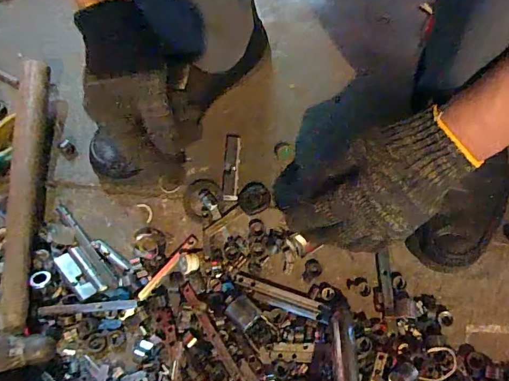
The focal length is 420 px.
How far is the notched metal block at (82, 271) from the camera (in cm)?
42.4
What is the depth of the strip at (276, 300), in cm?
42.1
